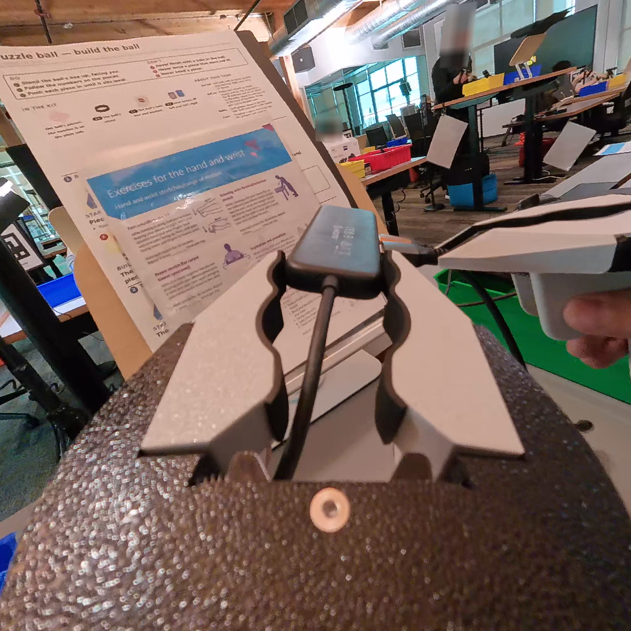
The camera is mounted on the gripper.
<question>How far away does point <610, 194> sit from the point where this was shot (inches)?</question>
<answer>6.1in</answer>
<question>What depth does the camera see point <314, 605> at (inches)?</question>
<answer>1.7in</answer>
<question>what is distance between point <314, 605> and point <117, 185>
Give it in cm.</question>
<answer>38.4cm</answer>
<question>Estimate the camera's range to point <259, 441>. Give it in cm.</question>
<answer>7.5cm</answer>
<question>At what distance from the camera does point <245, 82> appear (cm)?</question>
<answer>40.0cm</answer>
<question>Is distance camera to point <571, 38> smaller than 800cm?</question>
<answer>Yep</answer>
